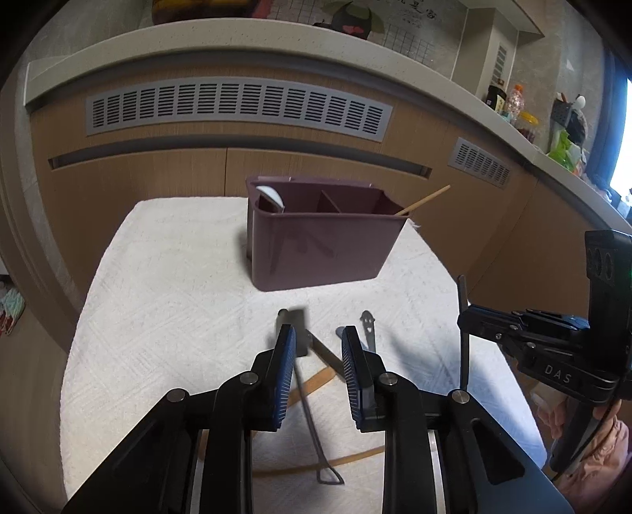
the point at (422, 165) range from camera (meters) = 0.486
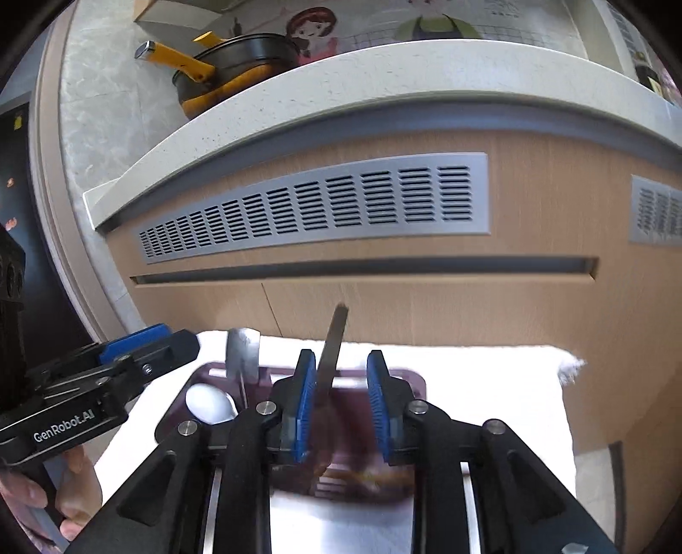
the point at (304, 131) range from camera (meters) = 0.232
